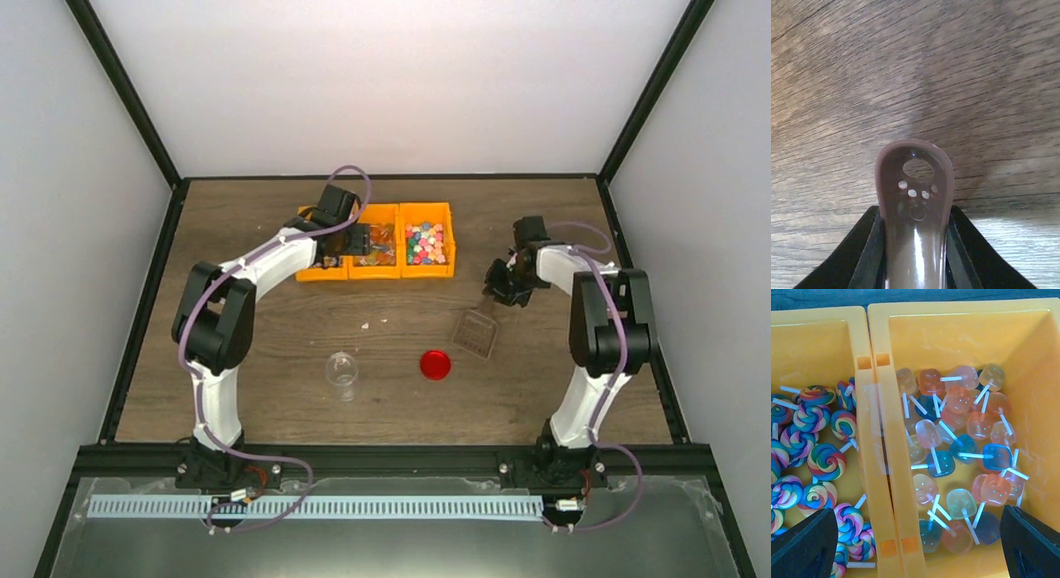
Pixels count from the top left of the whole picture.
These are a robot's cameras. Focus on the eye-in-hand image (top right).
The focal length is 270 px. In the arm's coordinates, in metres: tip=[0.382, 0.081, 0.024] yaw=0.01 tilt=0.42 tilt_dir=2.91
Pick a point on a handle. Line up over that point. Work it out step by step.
Handle: pixel (915, 186)
Where the gripper would land: (913, 221)
Error right in the image ≈ 0.000 m
Error up in the image ≈ 0.014 m
Image right, in the arm's axes = (cos(yaw), sin(yaw)) = (cos(0.01), sin(0.01)) = (1.000, 0.010)
Image up, in the arm's axes = (-sin(yaw), cos(yaw)) = (-0.010, 1.000)
Move = error right · image right + error up · image up = 0.000 · (1.000, 0.010) + 0.014 · (-0.010, 1.000) = (0.000, 0.014) m
Goal = tip + move = (0.382, 0.081) + (0.000, 0.014) = (0.382, 0.095) m
Length of the move = √(0.000² + 0.014²) = 0.014 m
Lined up before the move (within 0.02 m)? 0.014 < 0.02, so yes
